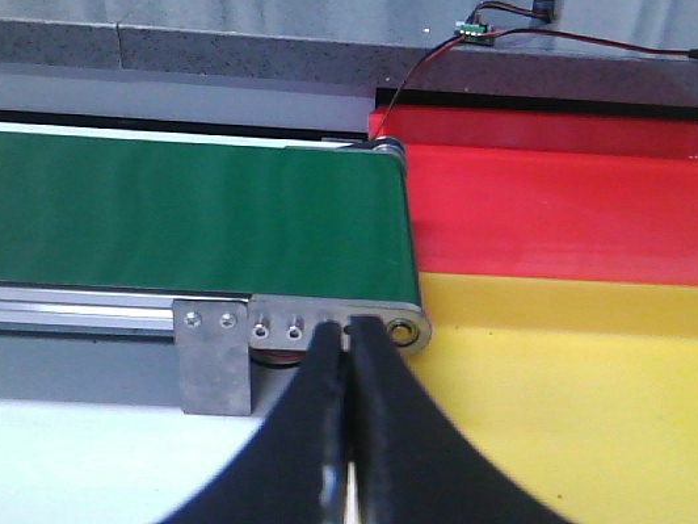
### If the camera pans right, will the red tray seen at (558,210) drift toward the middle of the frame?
Yes

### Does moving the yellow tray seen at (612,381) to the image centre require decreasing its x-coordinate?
Yes

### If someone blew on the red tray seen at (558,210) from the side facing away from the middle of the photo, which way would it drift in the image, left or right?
Left

